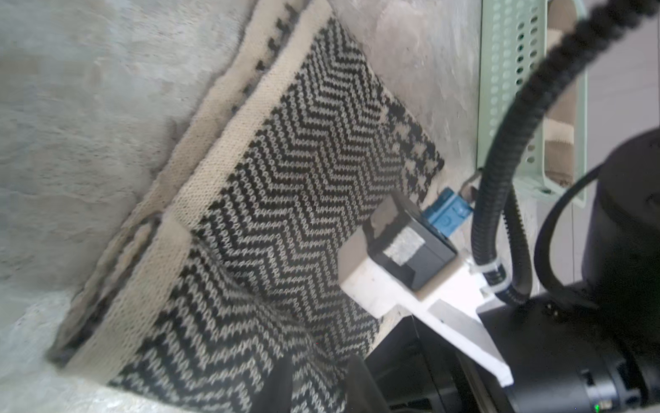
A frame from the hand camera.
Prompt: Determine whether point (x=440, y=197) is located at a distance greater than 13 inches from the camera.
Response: No

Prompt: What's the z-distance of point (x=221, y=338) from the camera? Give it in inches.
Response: 5.8 inches

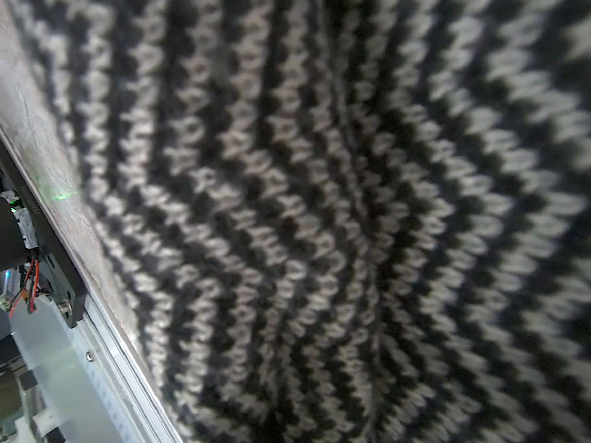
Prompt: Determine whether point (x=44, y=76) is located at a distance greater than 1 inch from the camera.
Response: Yes

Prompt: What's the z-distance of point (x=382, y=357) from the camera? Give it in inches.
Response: 4.1 inches

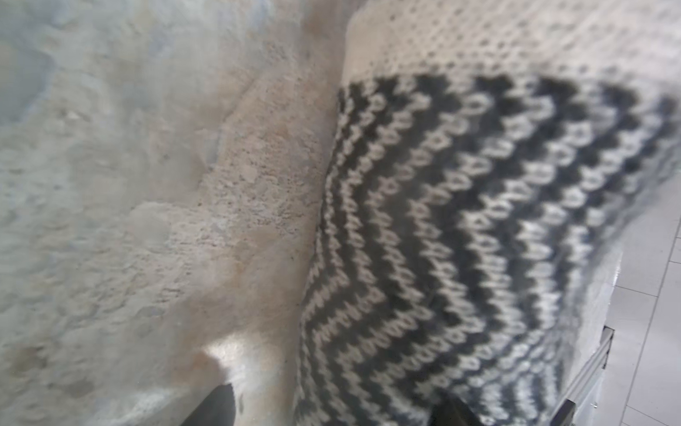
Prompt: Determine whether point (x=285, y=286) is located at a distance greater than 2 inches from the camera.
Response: Yes

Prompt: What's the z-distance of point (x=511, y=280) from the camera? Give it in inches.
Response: 2.5 inches

